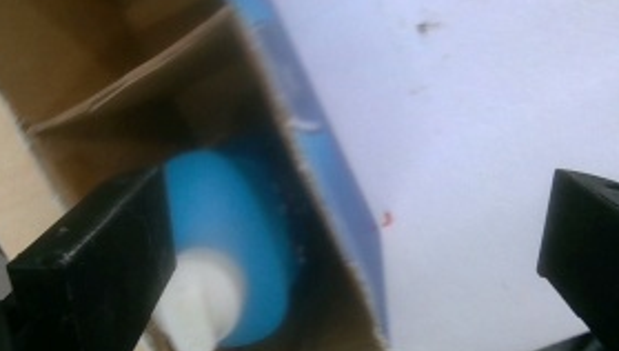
The depth of the spot at pixel (557, 316) is 0.361 m.
The distance from the spot at pixel (453, 276) to the spot at pixel (462, 152) is 0.094 m.
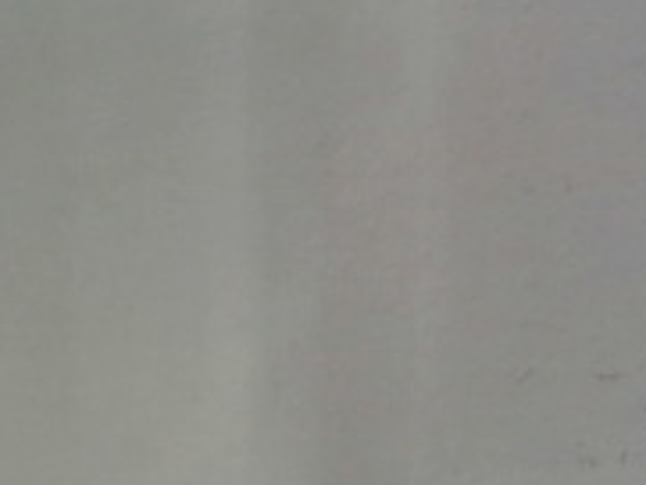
The depth of the spot at pixel (223, 165) is 0.226 m.
The distance from the spot at pixel (480, 90) to the spot at pixel (494, 233) is 0.042 m.
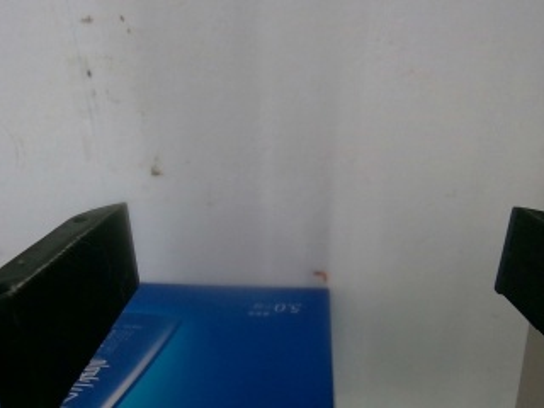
The depth of the spot at pixel (478, 186) is 0.232 m.
The distance from the spot at pixel (140, 340) to the spot at pixel (279, 84) is 0.176 m.
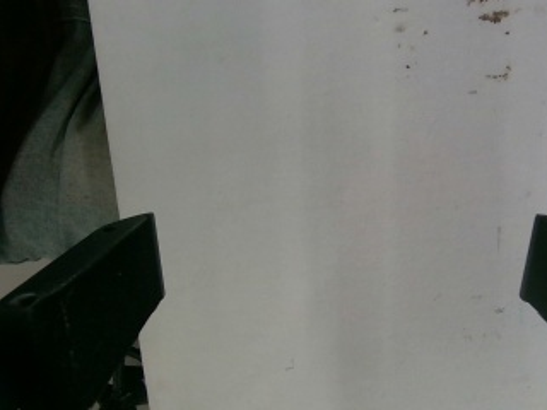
The depth of the spot at pixel (373, 173) is 0.222 m.
The distance from the spot at pixel (373, 173) to the spot at pixel (303, 328) is 0.109 m.
